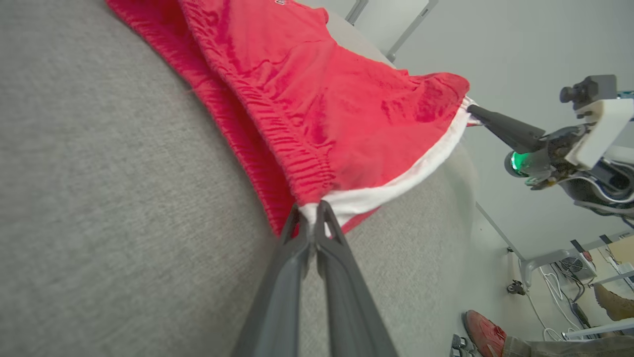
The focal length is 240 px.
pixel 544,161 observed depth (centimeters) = 24
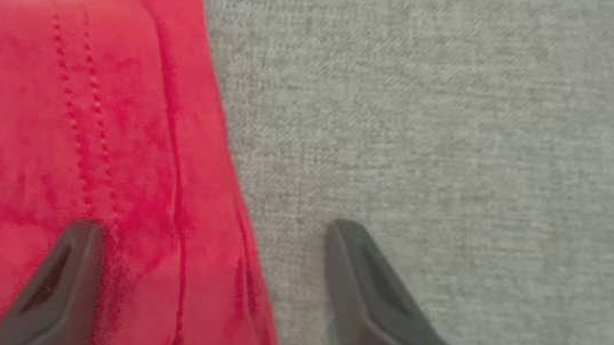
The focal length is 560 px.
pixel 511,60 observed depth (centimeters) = 11
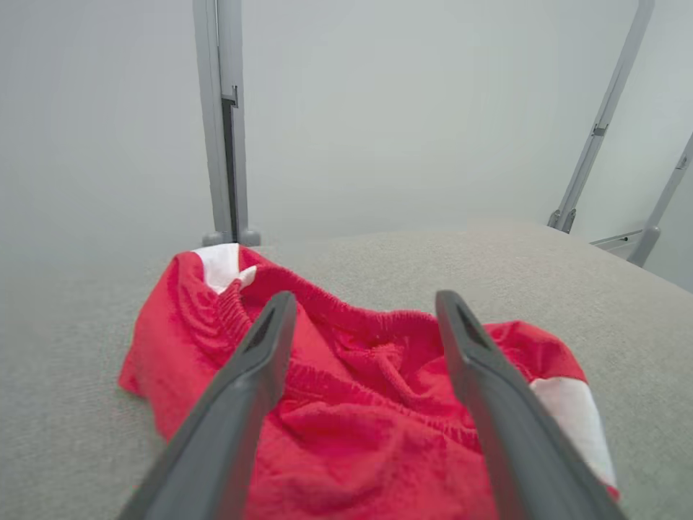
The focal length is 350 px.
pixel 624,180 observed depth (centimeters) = 107
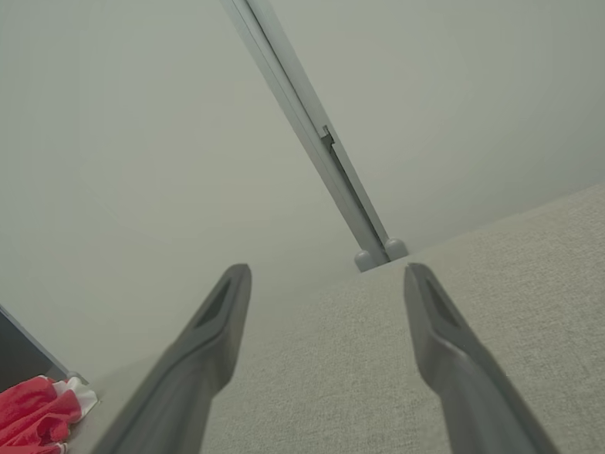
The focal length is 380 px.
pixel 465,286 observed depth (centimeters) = 33
